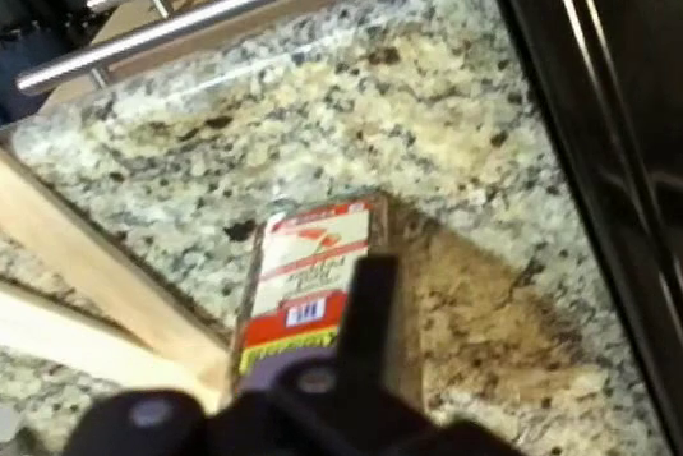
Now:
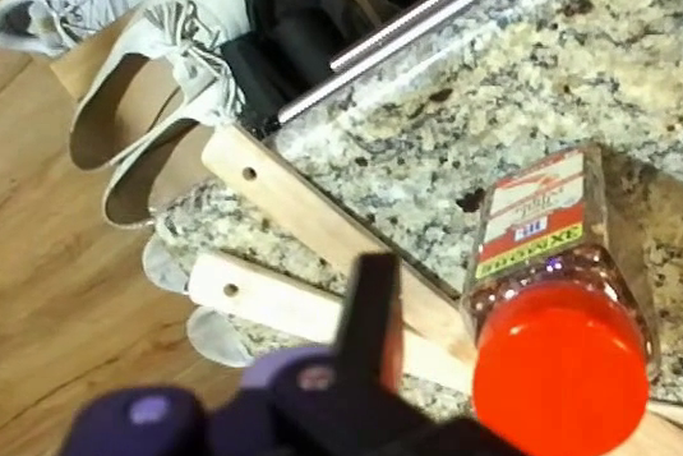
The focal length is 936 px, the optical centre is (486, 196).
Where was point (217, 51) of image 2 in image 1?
out of view
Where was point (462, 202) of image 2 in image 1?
[230, 230]
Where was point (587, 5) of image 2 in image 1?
[394, 57]
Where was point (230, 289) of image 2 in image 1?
out of view
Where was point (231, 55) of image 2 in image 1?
out of view
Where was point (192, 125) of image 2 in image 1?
out of view
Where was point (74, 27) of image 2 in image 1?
out of view
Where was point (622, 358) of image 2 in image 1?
out of view
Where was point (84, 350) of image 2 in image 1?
out of view
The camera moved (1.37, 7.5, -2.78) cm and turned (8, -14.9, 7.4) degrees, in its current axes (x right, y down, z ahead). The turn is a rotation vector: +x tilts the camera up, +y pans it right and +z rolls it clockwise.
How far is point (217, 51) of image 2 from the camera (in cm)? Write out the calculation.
Match in image 1: out of view, so can't triangulate
Depth ≈ 77.3 cm
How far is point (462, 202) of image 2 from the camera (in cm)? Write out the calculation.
Match in image 1: (230, 230)
Lens distortion: small
With the camera's turn undone = (230, 230) rotated by (-8, 14.9, -7.4) degrees = (492, 376)
Shift in y = 376 − 202 = 174 px
Pixels from centre = 376 − 196 = 180 px
Depth = (focal length × move down − pixels from centre × move ahead) / shift = (936 × 7.5 − 180 × (-2.78)) / 174 = (7020 − (-500.4)) / 174 = 7520.4 / 174 = 43.2 cm
